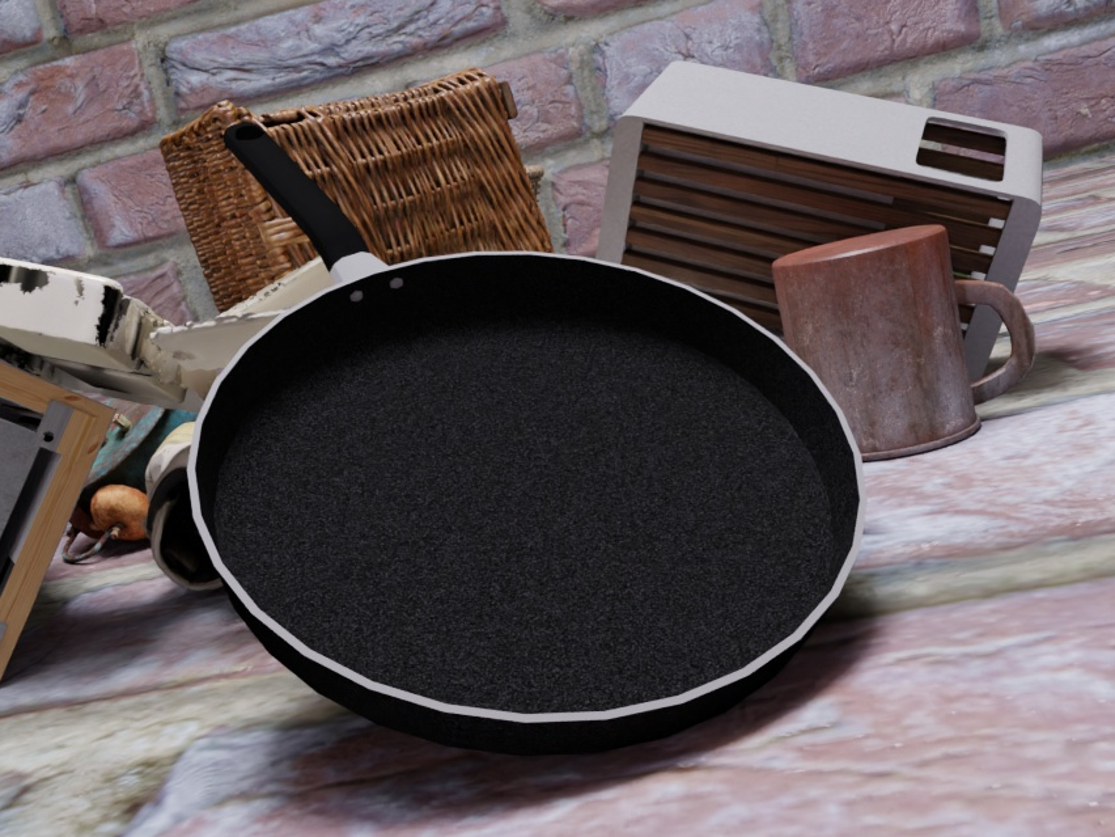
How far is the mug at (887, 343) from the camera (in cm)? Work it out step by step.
Opposite edges: (796, 355), (1019, 300)
True size ≈ 11.8 cm
Apparent size = sqrt((1019 - 796)^2 + (355 - 300)^2) = 230 px
Focal length ≈ 1200 px
Depth = focal length * true size / apparent size = 1200 * 11.8 / 230 = 61.6 cm
